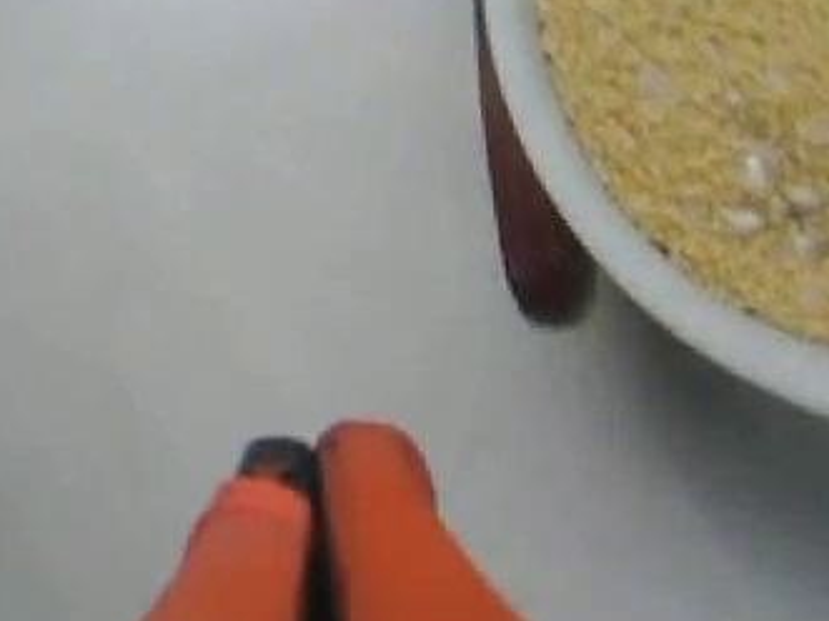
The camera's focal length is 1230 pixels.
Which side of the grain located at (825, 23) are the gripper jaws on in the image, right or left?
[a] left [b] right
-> a
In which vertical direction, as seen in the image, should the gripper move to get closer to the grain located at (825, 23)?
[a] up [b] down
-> a
